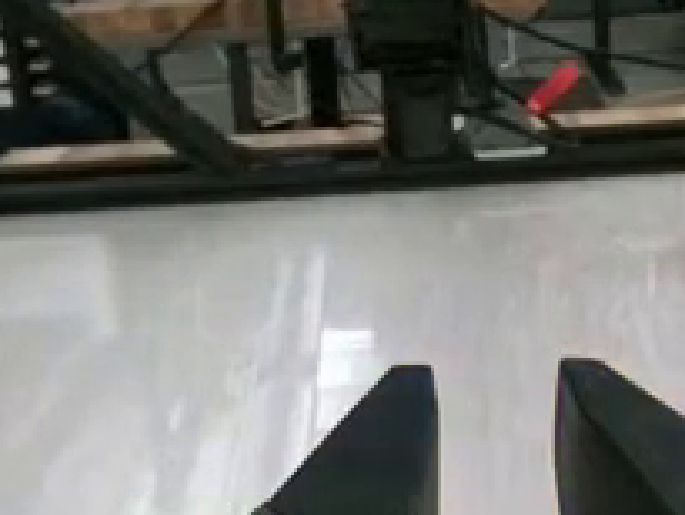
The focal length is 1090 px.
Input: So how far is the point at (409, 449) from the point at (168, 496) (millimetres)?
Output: Around 360 millimetres.
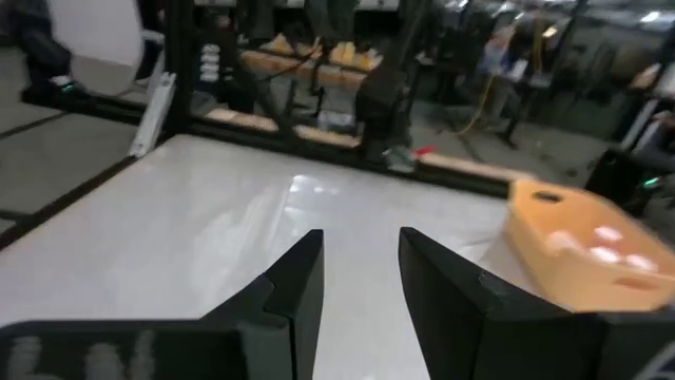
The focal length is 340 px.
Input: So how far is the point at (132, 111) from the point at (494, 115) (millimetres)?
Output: Around 3929 millimetres.
